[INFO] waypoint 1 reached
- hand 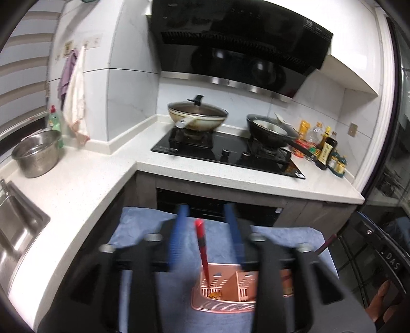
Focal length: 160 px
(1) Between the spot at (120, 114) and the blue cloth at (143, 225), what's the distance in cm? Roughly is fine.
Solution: approx. 49 centimeters
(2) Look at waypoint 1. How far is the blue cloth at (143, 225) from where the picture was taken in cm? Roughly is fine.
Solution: approx. 40 centimeters
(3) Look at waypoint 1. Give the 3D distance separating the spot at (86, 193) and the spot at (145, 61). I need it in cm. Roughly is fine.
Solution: approx. 71 centimeters
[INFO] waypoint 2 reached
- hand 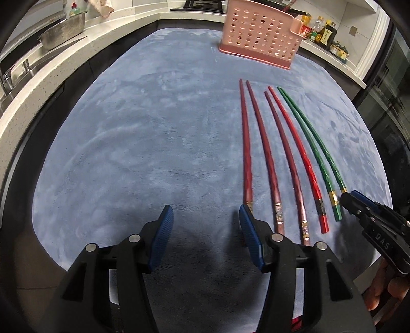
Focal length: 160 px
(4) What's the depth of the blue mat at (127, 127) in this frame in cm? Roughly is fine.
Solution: approx. 16 centimeters
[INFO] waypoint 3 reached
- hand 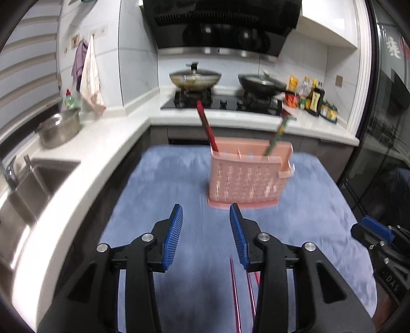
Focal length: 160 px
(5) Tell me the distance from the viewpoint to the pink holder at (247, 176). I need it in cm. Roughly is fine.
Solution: approx. 30 centimeters
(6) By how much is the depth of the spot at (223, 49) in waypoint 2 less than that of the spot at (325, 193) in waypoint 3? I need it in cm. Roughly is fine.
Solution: 11 centimeters
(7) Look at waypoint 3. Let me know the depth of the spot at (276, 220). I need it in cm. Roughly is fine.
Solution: approx. 33 centimeters
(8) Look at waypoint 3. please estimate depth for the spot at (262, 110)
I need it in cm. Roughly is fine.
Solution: approx. 83 centimeters
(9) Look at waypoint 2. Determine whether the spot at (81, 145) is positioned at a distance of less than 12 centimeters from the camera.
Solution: no
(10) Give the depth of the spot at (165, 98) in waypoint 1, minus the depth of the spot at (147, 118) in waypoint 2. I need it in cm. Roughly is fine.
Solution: 84 centimeters
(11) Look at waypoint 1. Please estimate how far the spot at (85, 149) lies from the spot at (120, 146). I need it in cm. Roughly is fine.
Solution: approx. 19 centimeters
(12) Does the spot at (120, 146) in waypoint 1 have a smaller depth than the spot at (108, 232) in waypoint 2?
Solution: no
